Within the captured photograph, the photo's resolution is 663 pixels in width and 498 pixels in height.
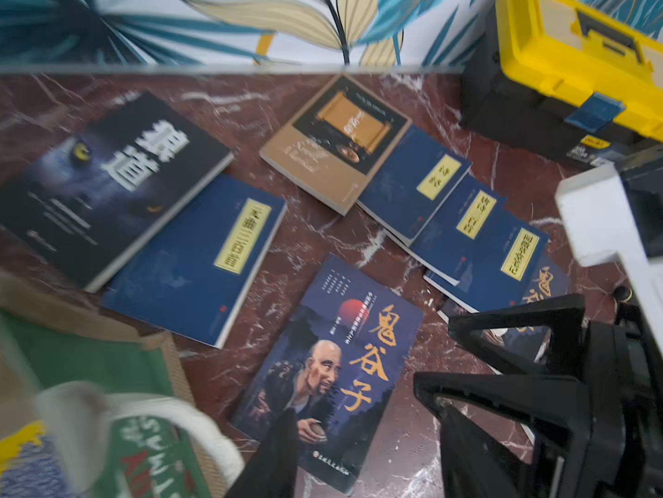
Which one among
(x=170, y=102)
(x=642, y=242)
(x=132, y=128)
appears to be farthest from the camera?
(x=170, y=102)

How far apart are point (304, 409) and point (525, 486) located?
25.7 cm

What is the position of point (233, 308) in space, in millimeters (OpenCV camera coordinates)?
(-107, 62, 364)

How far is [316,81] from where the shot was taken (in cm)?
52.0

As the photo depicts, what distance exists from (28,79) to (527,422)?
0.609 metres

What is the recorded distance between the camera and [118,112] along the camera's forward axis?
42.2 cm

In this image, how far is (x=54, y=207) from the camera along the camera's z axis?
1.215 ft

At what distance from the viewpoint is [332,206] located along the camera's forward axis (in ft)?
1.418

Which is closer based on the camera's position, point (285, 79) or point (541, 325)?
point (541, 325)

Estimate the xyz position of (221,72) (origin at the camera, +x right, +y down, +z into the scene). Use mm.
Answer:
(-164, -253, 492)

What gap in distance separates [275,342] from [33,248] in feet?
0.851

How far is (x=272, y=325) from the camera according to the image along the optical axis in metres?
0.386

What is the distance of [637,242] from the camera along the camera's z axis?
3.62 inches

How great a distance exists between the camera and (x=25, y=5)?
39.8cm

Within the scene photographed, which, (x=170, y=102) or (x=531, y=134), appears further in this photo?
(x=531, y=134)

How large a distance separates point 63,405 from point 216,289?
22.8cm

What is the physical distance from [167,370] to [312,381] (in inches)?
5.85

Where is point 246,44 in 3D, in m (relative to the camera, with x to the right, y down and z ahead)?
(-0.129, -0.299, 0.498)

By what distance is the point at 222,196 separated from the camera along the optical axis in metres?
0.413

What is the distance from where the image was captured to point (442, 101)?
1.862 ft

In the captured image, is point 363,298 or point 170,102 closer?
point 363,298

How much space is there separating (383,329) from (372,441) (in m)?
0.121

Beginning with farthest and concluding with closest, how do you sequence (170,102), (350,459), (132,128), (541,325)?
(170,102)
(132,128)
(350,459)
(541,325)
